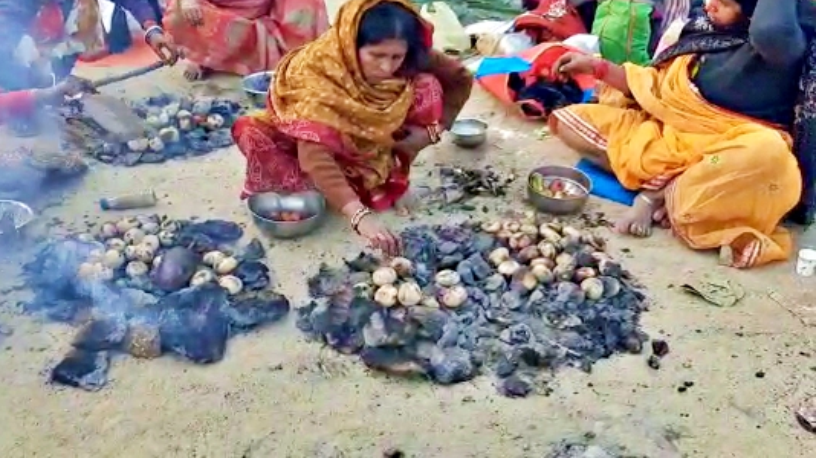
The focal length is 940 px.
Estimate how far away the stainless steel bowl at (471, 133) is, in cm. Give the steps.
Edge pixels: (449, 131), (487, 131)
True span ~ 19.4 cm
Span in the image = 487 - 449 = 38 px
Depth = focal length * true span / span in the image = 940 * 19.4 / 38 = 479.9 cm
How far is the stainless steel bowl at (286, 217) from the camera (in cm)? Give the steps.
Edge pixels: (248, 210), (325, 207)
True span ~ 33.2 cm
Span in the image = sqrt((325 - 248)**2 + (210 - 207)**2) = 77 px
Depth = focal length * true span / span in the image = 940 * 33.2 / 77 = 405.3 cm
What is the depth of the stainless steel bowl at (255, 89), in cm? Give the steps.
Edge pixels: (260, 71), (260, 107)
True span ~ 20.3 cm
Span in the image = 107 - 71 = 36 px
Depth = focal length * true span / span in the image = 940 * 20.3 / 36 = 530.1 cm
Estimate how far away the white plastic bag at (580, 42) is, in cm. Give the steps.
Edge pixels: (561, 43), (599, 51)
True span ~ 22.3 cm
Span in the image = sqrt((599 - 561)**2 + (51 - 43)**2) = 39 px
Depth = focal length * true span / span in the image = 940 * 22.3 / 39 = 537.5 cm
